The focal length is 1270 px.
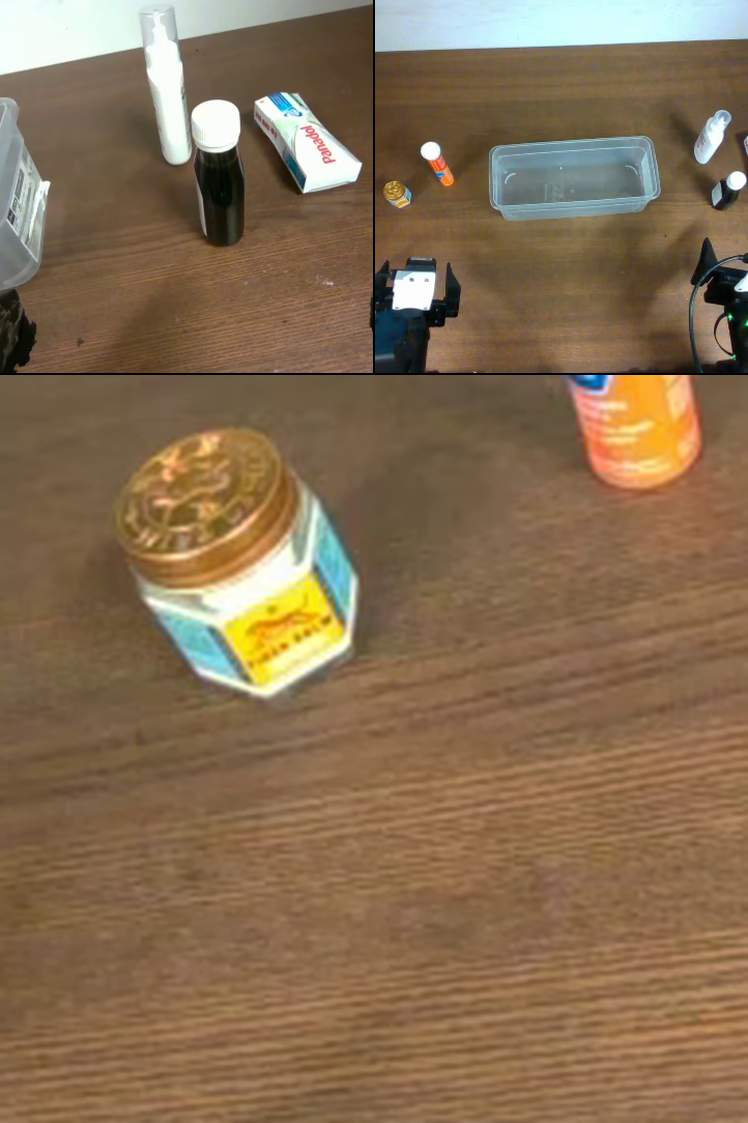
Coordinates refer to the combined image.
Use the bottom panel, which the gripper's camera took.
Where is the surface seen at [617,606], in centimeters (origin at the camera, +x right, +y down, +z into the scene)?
(5.5, -3.2, 28.0)

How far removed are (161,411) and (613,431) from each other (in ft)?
0.518

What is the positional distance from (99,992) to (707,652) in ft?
0.473

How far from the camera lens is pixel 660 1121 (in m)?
0.211

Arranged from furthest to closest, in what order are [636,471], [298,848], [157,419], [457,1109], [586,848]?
[157,419]
[636,471]
[298,848]
[586,848]
[457,1109]

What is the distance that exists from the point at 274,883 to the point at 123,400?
195 mm

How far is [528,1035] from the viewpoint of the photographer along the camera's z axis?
0.753 feet

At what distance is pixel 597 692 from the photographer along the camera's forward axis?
0.268m

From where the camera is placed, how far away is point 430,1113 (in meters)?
0.227

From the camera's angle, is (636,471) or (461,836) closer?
(461,836)

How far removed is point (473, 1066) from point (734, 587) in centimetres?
11.9

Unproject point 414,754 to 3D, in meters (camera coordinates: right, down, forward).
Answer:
(0.010, 0.001, 0.276)

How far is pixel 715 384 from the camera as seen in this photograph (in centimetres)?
31.2

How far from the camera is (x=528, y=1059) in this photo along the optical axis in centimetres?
22.7

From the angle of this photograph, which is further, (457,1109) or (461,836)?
(461,836)

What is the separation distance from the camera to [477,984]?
239 mm

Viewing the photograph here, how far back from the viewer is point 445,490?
0.322m
